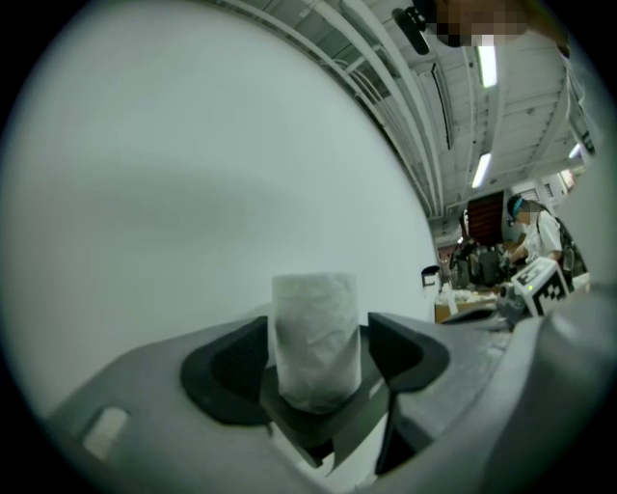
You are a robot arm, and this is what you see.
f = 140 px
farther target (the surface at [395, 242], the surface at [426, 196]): The surface at [426, 196]
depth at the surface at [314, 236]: 24.5 centimetres
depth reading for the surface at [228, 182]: 15.5 centimetres
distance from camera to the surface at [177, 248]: 10.8 centimetres
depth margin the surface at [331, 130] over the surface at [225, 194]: 24.7 centimetres
